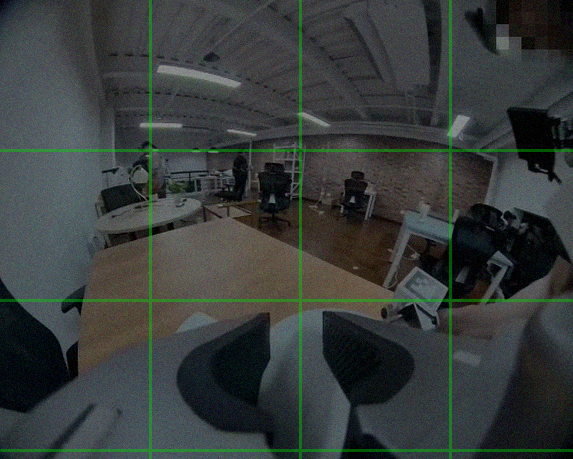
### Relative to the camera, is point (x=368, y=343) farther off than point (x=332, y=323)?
no

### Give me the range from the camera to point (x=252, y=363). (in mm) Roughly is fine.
75 millimeters

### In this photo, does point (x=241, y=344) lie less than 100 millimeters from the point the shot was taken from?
yes

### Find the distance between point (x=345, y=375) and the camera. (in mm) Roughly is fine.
74 millimeters

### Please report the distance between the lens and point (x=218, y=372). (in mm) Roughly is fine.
51 millimeters

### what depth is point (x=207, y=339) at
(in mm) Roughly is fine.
59 millimeters

